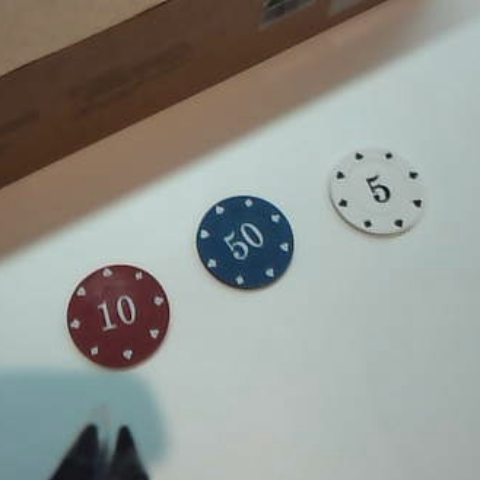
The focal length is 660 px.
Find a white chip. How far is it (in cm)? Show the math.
Pixel: (378, 194)
Opposite edges: (330, 191), (422, 191)
Apparent span = 422 − 330 = 92 px
Actual span ≈ 3.8 cm
Depth = focal length × actual span / apparent span = 660 × 3.8 / 92 = 27.3 cm
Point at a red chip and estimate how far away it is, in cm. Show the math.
Pixel: (118, 307)
Opposite edges: (118, 266), (118, 368)
Apparent span = 368 − 266 = 102 px
Actual span ≈ 3.8 cm
Depth = focal length × actual span / apparent span = 660 × 3.8 / 102 = 24.6 cm
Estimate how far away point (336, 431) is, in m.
0.236
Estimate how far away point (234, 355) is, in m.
0.246
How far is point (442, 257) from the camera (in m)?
0.262
